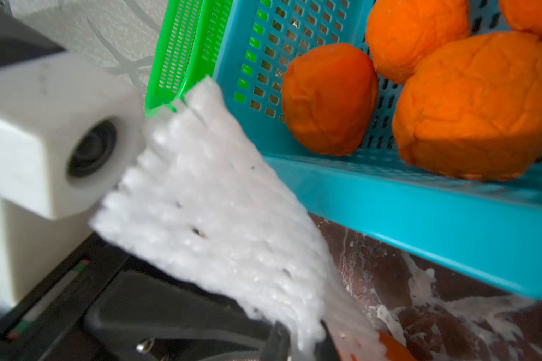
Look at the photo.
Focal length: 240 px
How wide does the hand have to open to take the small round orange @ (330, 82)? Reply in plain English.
I'd estimate 6.7 cm.
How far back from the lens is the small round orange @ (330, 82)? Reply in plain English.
15.1 cm, roughly.
